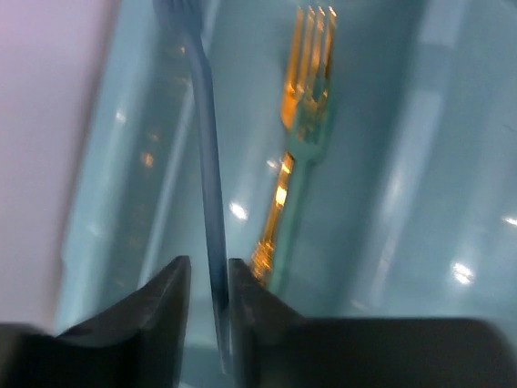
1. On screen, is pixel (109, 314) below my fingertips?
Yes
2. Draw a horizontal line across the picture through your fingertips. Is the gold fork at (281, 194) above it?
Yes
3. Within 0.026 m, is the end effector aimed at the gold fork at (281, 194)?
No
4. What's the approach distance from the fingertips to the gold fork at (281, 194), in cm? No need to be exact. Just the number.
6
